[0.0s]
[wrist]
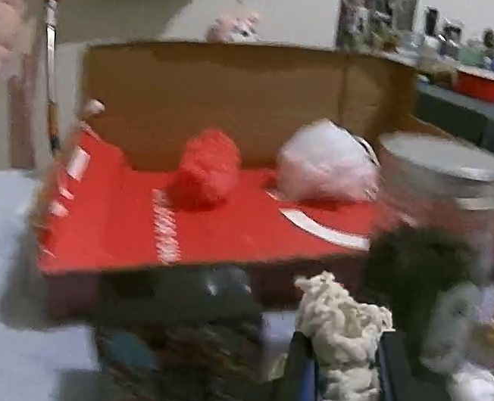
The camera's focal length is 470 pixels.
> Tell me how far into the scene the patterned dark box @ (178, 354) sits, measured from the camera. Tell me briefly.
The camera is 16.7 cm from the patterned dark box @ (178, 354).
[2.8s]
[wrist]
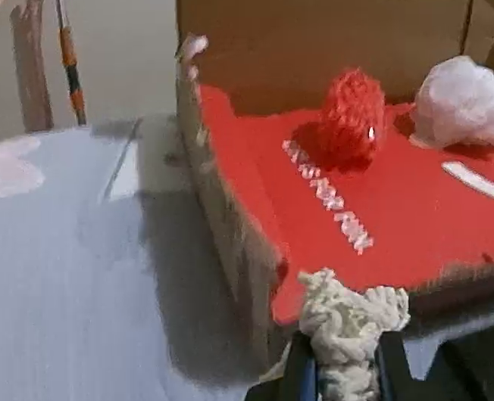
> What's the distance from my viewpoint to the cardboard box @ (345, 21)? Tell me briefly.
About 37.9 cm from the camera.
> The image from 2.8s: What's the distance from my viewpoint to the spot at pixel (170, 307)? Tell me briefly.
Estimated at 22.8 cm.
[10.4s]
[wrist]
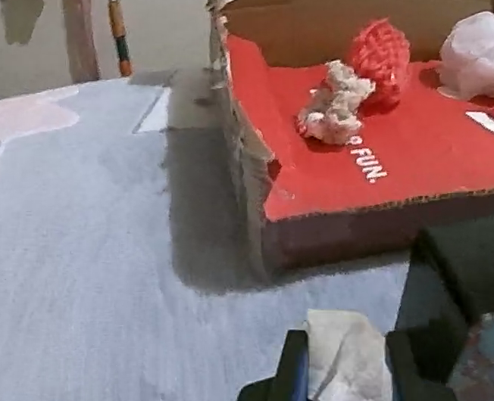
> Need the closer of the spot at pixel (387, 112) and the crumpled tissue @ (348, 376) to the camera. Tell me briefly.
The crumpled tissue @ (348, 376), it seems.
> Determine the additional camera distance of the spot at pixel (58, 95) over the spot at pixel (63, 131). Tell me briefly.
Depth difference is 6.3 cm.
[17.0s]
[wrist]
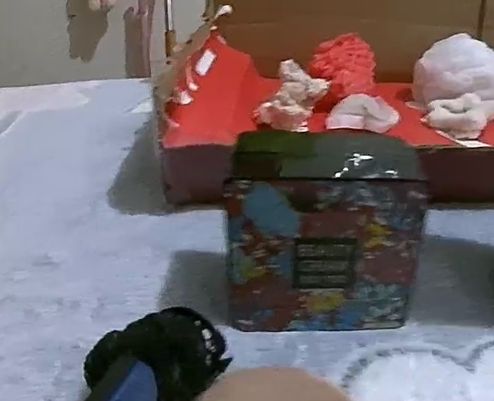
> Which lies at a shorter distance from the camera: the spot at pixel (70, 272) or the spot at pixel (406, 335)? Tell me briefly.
I'd say the spot at pixel (406, 335).
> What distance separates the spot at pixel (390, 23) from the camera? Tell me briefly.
The spot at pixel (390, 23) sits about 43.3 cm away.
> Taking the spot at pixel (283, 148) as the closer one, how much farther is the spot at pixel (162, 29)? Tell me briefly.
116.3 cm, approximately.
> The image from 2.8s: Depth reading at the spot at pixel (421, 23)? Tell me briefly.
Looks like 39.4 cm.
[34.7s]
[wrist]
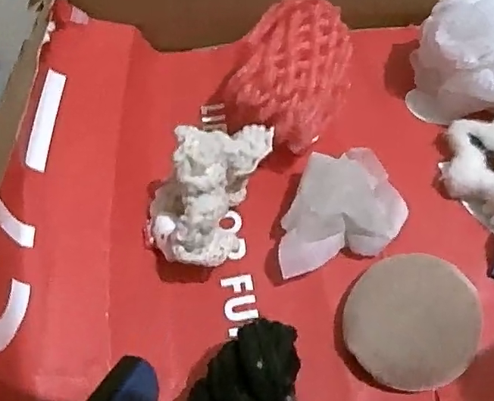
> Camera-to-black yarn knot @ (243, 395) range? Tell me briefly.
It's roughly 12.6 cm from the lens.
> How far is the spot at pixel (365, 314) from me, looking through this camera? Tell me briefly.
The depth is 16.1 cm.
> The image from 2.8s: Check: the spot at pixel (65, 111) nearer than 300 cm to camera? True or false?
true
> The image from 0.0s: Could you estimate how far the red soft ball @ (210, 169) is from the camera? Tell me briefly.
The red soft ball @ (210, 169) sits about 39.8 cm away.
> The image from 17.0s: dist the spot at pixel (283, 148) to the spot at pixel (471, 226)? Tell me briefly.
My estimate is 12.6 cm.
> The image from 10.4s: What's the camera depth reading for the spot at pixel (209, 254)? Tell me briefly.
It's about 22.3 cm away.
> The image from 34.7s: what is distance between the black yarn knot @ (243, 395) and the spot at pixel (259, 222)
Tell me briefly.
8.8 cm or so.
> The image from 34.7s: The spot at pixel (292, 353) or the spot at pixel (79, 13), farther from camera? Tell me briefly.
The spot at pixel (79, 13) is deeper.
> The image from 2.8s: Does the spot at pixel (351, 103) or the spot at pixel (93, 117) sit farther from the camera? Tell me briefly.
The farther one is the spot at pixel (93, 117).
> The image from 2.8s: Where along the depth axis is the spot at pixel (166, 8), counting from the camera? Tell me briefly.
Somewhere near 121.7 cm.
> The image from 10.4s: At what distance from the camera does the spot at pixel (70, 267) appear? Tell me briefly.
Around 22.2 cm.
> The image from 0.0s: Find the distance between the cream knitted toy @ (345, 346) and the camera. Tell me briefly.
The cream knitted toy @ (345, 346) sits about 10.0 cm away.
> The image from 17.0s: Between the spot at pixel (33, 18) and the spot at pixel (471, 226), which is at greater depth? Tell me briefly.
The spot at pixel (33, 18) is the more distant one.
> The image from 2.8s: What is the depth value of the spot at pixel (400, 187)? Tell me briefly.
31.1 cm.
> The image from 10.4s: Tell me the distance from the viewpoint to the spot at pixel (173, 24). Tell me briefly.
Around 127.7 cm.
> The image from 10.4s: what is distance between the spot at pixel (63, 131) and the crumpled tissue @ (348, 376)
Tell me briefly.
approx 30.6 cm
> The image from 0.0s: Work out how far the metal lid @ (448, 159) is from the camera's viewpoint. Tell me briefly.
Somewhere near 16.7 cm.
